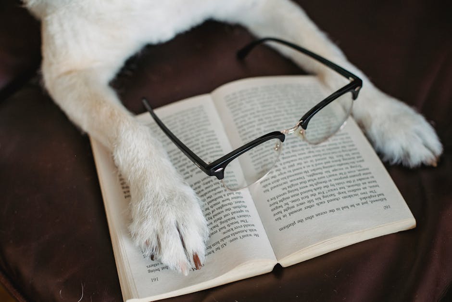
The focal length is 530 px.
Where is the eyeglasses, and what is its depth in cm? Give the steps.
Pixel: (271, 143)
Endpoints: (200, 168), (362, 82)
Size in pixels = √((362 - 200)² + (168 - 82)²) = 183 px
Physical size ≈ 13.8 cm
Depth = focal length · physical size / size in pixels = 530 · 13.8 / 183 = 40.0 cm
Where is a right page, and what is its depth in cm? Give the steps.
Pixel: (312, 174)
Endpoints: (238, 81), (365, 239)
Size in pixels = √((365 - 238)² + (239 - 81)²) = 203 px
Physical size ≈ 14.9 cm
Depth = focal length · physical size / size in pixels = 530 · 14.9 / 203 = 38.9 cm
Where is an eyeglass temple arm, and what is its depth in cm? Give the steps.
Pixel: (301, 49)
Endpoints: (245, 45), (360, 79)
Size in pixels = √((360 - 245)² + (79 - 45)²) = 120 px
Physical size ≈ 10.1 cm
Depth = focal length · physical size / size in pixels = 530 · 10.1 / 120 = 44.6 cm
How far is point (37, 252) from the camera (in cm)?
38.4
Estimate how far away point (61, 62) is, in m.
0.44
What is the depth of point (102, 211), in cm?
39.9
